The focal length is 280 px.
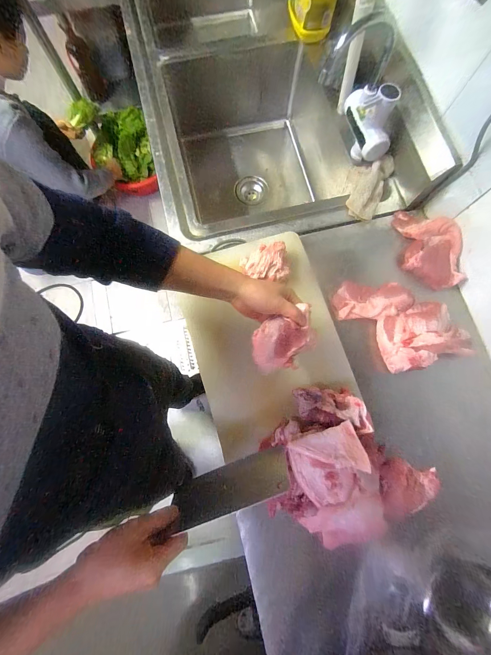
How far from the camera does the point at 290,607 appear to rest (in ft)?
1.541

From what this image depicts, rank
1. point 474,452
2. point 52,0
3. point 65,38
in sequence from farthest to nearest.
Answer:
point 65,38, point 52,0, point 474,452

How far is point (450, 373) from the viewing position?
0.579 m

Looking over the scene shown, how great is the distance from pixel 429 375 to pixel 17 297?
27.34 inches

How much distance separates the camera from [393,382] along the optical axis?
1.985ft

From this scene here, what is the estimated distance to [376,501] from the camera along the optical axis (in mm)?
482

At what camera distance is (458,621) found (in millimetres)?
462

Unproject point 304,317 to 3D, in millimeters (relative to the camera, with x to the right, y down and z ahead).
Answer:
(92, -16, 436)

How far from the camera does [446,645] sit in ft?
1.464

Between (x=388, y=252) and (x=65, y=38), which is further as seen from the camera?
(x=65, y=38)

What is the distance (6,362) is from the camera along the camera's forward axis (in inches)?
7.92

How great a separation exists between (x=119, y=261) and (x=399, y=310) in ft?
1.742

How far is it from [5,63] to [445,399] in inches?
59.31

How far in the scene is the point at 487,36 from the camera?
660 mm

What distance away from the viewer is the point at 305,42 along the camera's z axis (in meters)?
0.766

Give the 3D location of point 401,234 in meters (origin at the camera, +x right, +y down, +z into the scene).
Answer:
(0.352, -0.212, 0.627)

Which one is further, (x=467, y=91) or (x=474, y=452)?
(x=467, y=91)

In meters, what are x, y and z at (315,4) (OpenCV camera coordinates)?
(0.169, -0.787, 0.670)

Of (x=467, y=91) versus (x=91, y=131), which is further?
(x=91, y=131)

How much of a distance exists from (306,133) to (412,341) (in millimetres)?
799

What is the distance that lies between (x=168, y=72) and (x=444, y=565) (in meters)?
1.343

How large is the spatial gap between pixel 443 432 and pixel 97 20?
80.67 inches

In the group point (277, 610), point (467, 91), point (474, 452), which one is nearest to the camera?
point (277, 610)
